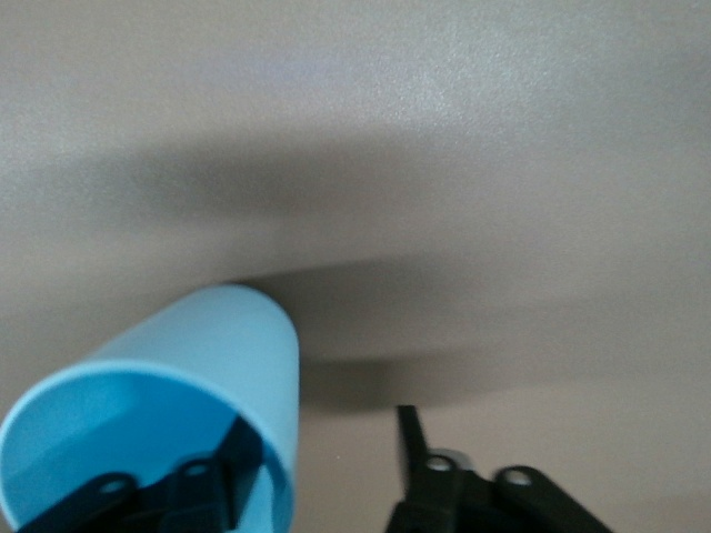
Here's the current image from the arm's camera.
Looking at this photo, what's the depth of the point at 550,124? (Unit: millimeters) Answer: 156 mm from the camera.
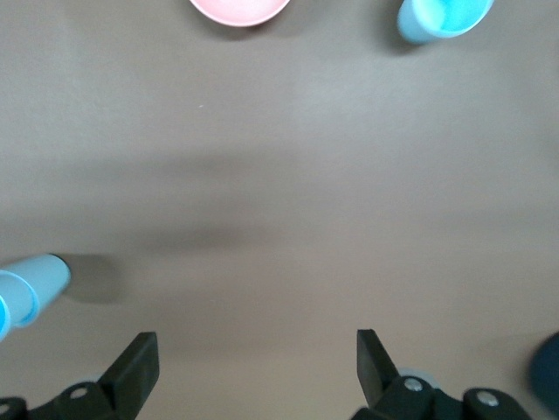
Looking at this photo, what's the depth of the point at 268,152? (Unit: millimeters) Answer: 443 mm from the camera.
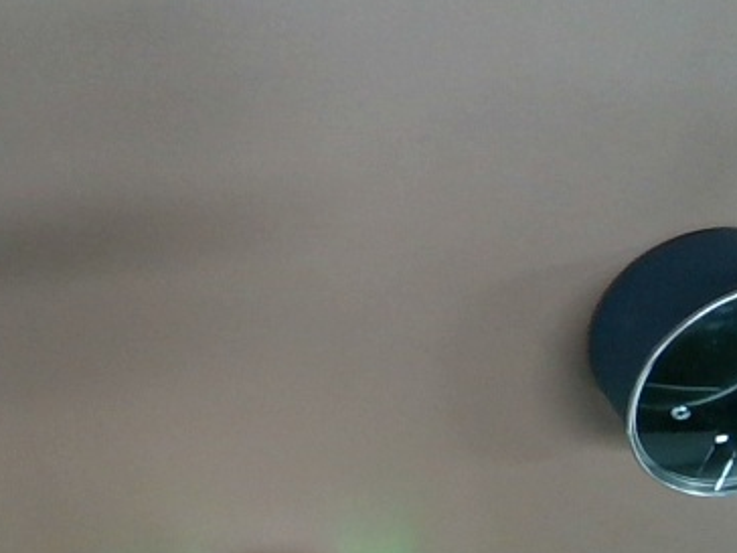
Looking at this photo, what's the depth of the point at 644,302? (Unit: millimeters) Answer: 543 mm from the camera.
